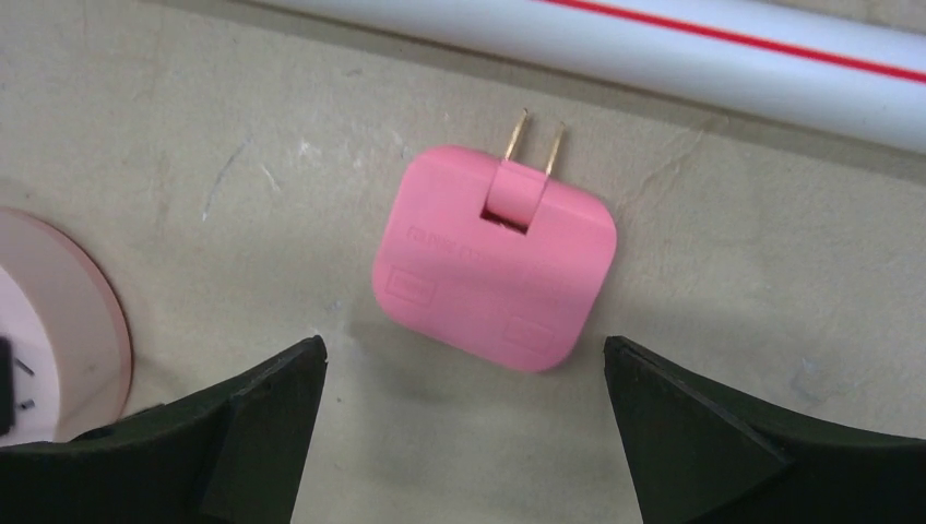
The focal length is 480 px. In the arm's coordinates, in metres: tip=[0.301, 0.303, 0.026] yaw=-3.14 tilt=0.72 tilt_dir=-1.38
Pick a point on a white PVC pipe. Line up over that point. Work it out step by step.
White PVC pipe: pixel (818, 71)
Spot straight below the gripper: (466, 352)
Offset right in the image: about 0.088 m
Offset up in the image: about 0.077 m
Image right, in the arm's axes = (cos(yaw), sin(yaw)) = (cos(-3.14), sin(-3.14)) = (-1.000, -0.002)
Image up, in the arm's axes = (-sin(yaw), cos(yaw)) = (0.002, -1.000)
Move = offset right * image right + offset up * image up = 0.088 * (-1.000, -0.002) + 0.077 * (0.002, -1.000) = (-0.088, -0.077) m
Goal = tip + move = (0.301, 0.303) + (-0.088, -0.077) = (0.213, 0.226) m
Length of the move = sqrt((-0.088)^2 + (-0.077)^2) = 0.117 m
Lined up before the move (within 0.02 m)? 0.117 >= 0.02, so no
